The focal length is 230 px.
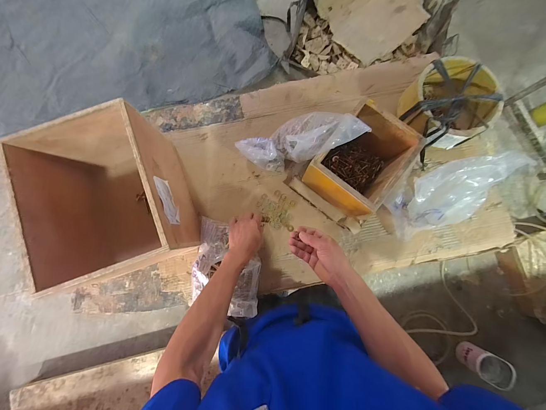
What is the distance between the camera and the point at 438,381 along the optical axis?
36.9 centimetres

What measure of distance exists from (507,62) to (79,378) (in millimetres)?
2886

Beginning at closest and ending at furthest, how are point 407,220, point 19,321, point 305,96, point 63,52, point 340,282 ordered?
point 340,282 → point 407,220 → point 305,96 → point 19,321 → point 63,52

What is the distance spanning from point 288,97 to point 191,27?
131.6 cm

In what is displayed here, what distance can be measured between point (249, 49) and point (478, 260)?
1.834 meters

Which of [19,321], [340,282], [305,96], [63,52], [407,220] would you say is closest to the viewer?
[340,282]

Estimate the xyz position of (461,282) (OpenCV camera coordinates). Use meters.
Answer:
(1.098, 0.450, 1.367)

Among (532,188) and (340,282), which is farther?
(532,188)

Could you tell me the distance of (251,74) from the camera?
1.441 metres

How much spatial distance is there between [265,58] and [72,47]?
126.6 centimetres

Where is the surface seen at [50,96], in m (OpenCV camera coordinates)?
(-1.424, -0.691, 1.503)

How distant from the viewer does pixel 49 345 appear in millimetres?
1299

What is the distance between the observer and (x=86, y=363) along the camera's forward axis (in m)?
1.328

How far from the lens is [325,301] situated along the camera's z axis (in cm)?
63.6

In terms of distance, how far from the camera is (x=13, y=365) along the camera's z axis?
1283 millimetres

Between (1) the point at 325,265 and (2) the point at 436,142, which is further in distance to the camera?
(2) the point at 436,142

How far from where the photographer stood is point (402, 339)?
1.324ft

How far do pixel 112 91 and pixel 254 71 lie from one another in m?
0.889

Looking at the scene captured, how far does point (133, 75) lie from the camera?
58.52 inches

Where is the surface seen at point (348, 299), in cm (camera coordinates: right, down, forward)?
(14.4, 18.1, 44.9)

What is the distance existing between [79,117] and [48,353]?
1.548 m

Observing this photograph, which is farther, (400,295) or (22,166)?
(400,295)

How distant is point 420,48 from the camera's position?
141.0cm
